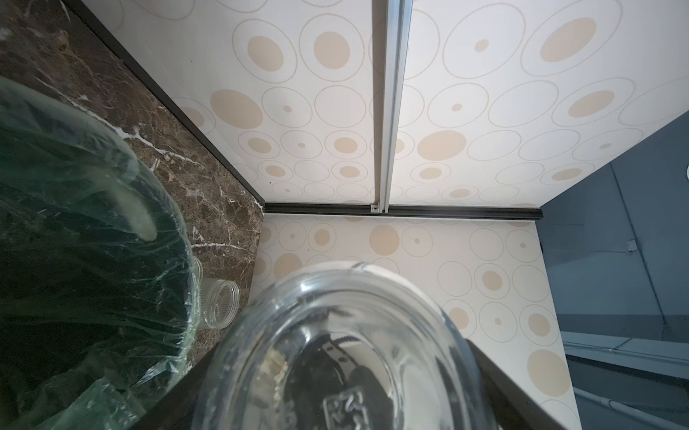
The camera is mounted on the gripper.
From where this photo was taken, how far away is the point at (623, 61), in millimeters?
369
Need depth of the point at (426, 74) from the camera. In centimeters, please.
40.4
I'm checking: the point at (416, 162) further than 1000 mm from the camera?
no
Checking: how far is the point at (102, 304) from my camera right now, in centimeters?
18.9
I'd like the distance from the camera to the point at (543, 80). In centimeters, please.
40.3
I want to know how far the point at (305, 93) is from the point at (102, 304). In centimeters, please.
41.6
